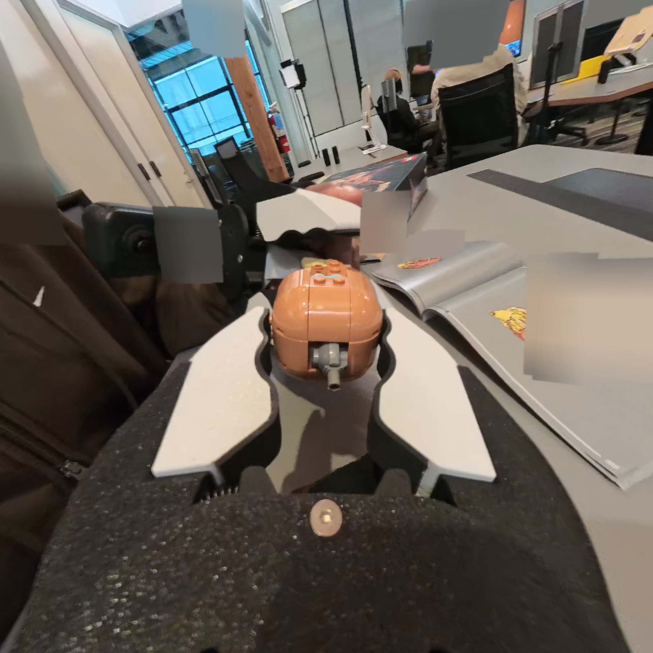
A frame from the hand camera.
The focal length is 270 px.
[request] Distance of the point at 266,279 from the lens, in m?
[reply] 0.21 metres
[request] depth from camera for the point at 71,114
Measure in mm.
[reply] 2150 millimetres
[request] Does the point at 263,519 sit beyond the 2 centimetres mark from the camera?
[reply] yes
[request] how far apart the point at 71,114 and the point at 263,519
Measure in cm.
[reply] 336 centimetres
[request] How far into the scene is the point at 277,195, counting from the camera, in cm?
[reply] 17 centimetres
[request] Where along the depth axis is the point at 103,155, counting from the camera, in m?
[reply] 2.36 metres
